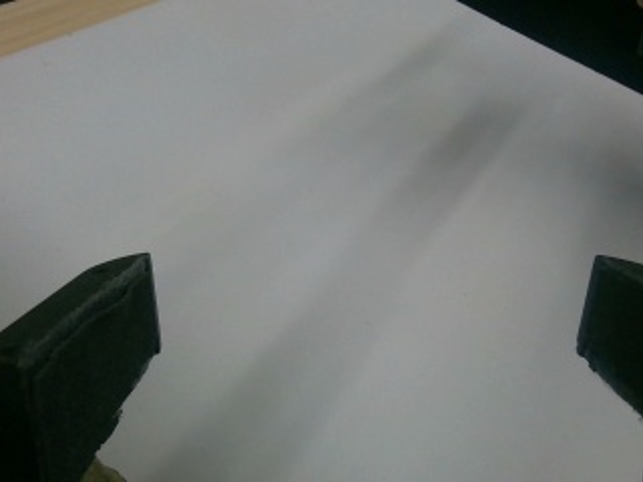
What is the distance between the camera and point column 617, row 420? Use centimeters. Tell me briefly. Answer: Point column 617, row 420 sits about 25.5 cm away.
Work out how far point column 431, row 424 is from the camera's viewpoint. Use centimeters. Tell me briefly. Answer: Around 23.2 cm.
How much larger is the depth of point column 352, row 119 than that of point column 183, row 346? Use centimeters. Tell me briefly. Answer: That's about 13.3 cm.
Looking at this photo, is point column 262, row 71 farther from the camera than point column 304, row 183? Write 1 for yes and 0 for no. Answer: 1
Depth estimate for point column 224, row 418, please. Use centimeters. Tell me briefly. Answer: About 21.5 cm from the camera.
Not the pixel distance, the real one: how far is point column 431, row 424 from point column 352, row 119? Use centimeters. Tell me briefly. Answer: Around 24.2 cm.
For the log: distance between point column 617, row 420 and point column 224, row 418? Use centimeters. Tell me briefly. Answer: 22.9 cm
